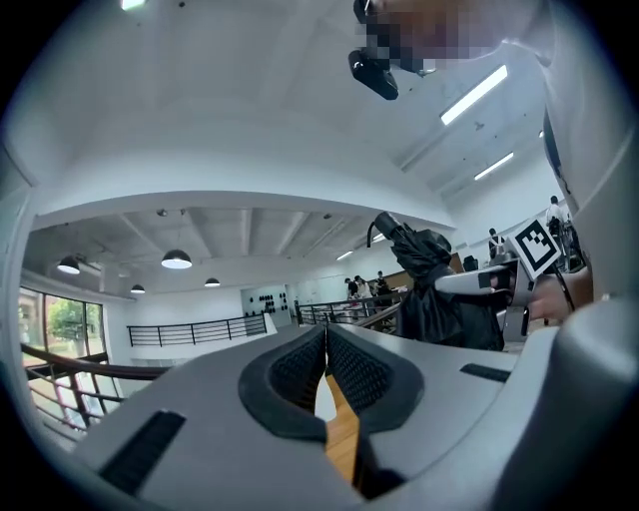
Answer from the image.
[INFO] depth at the point at (224, 319): 17.1 ft.
[INFO] the point at (365, 213) vs the point at (249, 214) closest: The point at (365, 213).
[INFO] the point at (360, 229) vs the point at (215, 231) nearer: The point at (215, 231).
[INFO] the point at (203, 232) distance to camera: 12.7 ft.
[INFO] depth at the point at (205, 333): 15.4 ft.
[INFO] the point at (203, 232) → the point at (205, 333) length: 13.4 ft.
